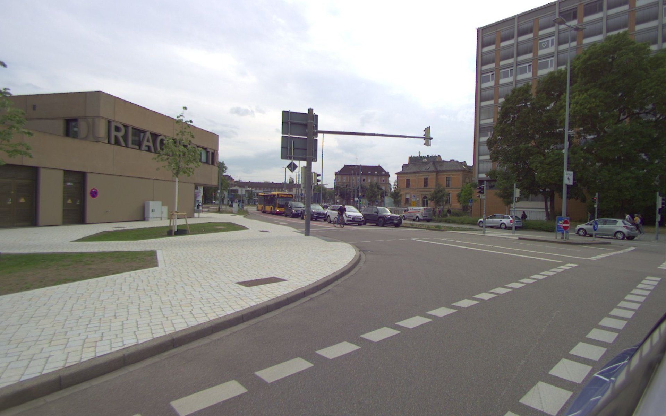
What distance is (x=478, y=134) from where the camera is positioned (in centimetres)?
7139

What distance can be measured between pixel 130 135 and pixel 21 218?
791 cm

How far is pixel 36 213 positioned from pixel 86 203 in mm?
2595

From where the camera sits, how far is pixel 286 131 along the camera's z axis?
17.2 metres

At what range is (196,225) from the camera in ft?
70.5

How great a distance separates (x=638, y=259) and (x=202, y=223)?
22.2m

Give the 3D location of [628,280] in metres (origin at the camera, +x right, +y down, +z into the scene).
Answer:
(6.39, 1.58, 7.33)

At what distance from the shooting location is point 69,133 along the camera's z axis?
823 inches

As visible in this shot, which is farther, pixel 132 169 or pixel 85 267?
pixel 132 169

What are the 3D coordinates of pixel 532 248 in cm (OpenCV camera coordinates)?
(776, 164, 1310)

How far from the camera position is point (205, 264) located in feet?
27.4

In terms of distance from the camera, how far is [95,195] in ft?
65.4

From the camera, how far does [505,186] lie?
36.2 m

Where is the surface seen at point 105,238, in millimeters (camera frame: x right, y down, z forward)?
(-9241, 1374, 14269)

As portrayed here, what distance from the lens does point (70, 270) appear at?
7.68m

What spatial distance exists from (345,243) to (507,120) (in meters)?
37.4

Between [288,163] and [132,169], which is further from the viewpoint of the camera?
[132,169]

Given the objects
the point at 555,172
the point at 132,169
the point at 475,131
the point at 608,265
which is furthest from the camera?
the point at 475,131

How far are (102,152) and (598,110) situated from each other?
44.6 meters

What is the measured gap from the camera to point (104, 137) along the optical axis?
67.3 ft

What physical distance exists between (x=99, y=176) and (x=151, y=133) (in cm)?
556

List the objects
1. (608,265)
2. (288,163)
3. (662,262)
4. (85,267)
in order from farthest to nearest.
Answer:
(288,163) → (662,262) → (608,265) → (85,267)

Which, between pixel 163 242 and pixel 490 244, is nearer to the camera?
pixel 163 242
